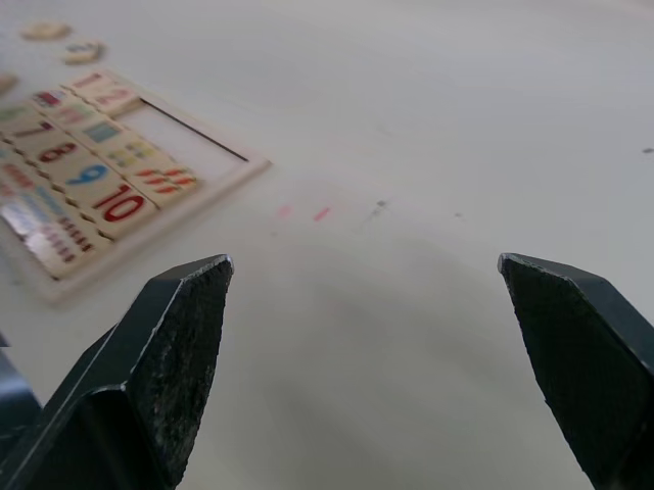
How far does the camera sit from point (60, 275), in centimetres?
17.5 cm
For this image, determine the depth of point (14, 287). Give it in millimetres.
176 mm
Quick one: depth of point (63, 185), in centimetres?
21.6 cm
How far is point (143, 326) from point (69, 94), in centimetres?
29.8 cm
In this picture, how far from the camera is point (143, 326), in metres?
0.064 m
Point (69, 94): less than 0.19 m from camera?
No
